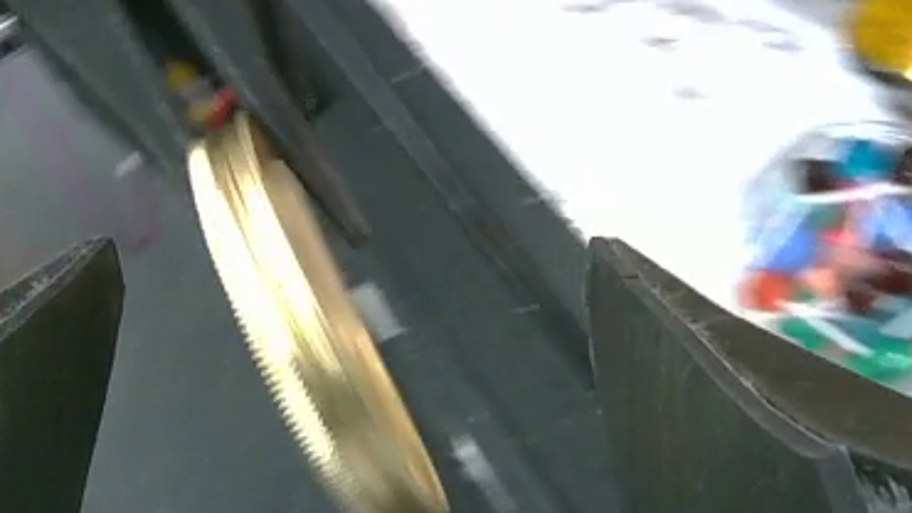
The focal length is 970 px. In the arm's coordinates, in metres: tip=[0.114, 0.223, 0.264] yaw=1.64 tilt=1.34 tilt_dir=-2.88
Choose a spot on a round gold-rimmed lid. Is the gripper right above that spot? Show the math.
Round gold-rimmed lid: at (309, 339)
Where the gripper would land: (349, 263)
Offset right in the picture ≈ -0.004 m
Offset up in the picture ≈ -0.012 m
Picture right, in the arm's axes = (cos(yaw), sin(yaw)) = (cos(1.64), sin(1.64)) = (-0.069, 0.998)
Picture up, in the arm's axes = (-sin(yaw), cos(yaw)) = (-0.998, -0.069)
Move = offset right · picture right + offset up · picture up = -0.004 · (-0.069, 0.998) + (-0.012) · (-0.998, -0.069) = (0.012, -0.003) m
New position = tip + move = (0.114, 0.223) + (0.012, -0.003) = (0.126, 0.220) m
Length of the move = √(0.012² + (-0.003)²) = 0.012 m
Lined up (within 0.02 m)? 0.012 < 0.02, so yes
